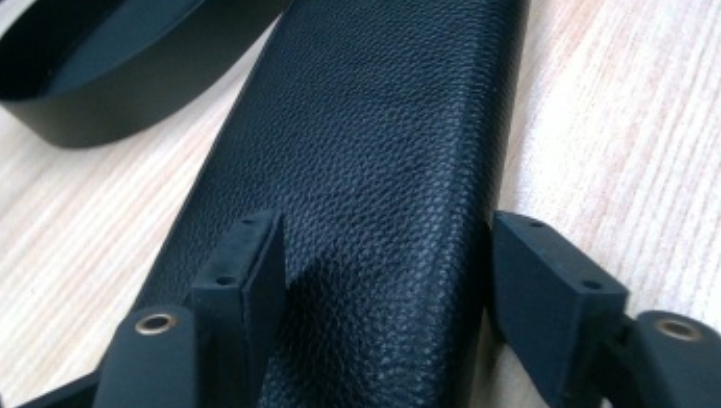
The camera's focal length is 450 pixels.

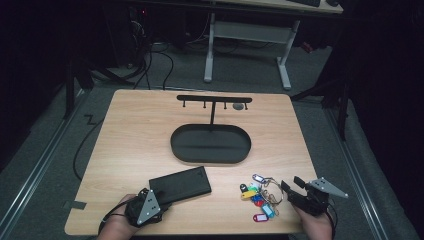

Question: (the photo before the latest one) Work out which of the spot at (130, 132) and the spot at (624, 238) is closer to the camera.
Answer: the spot at (624, 238)

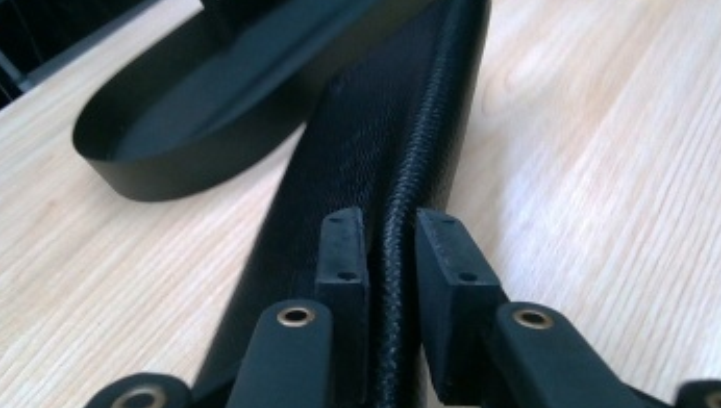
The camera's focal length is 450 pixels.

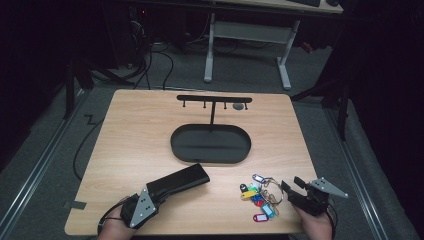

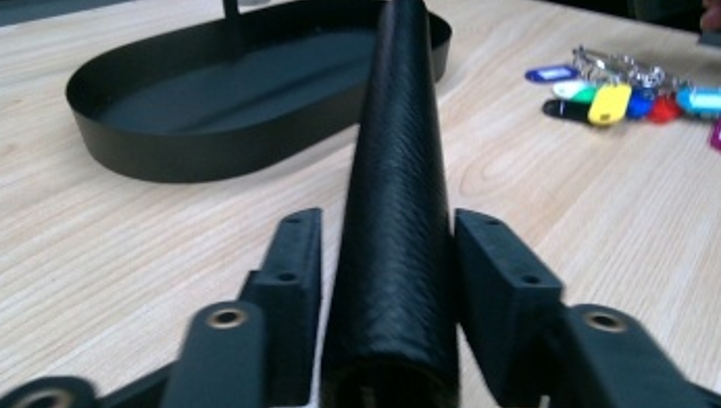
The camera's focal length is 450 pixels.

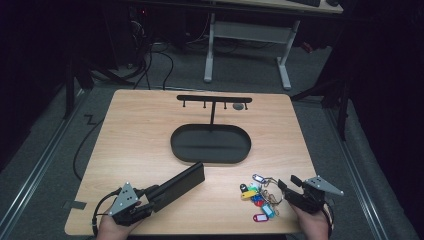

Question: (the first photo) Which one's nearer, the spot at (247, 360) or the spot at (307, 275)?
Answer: the spot at (247, 360)

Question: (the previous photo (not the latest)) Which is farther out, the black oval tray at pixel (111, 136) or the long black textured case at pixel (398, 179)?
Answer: the black oval tray

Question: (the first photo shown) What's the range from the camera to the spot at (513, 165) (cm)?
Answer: ~13.1 cm

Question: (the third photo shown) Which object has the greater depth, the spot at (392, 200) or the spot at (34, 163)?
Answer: the spot at (34, 163)

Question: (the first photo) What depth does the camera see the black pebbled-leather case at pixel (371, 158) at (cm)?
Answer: ~11.2 cm

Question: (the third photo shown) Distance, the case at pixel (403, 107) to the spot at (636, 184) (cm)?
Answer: ~8.8 cm

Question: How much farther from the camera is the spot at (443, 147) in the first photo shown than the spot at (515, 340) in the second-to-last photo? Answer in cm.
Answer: 3.1 cm

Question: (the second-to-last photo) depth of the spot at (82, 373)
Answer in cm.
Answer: ~15.4 cm

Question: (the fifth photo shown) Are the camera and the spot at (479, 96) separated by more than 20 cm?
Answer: yes

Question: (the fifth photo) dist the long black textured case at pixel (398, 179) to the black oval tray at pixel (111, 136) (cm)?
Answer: ~19.0 cm

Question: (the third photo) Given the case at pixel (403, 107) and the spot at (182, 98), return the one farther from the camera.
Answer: the spot at (182, 98)

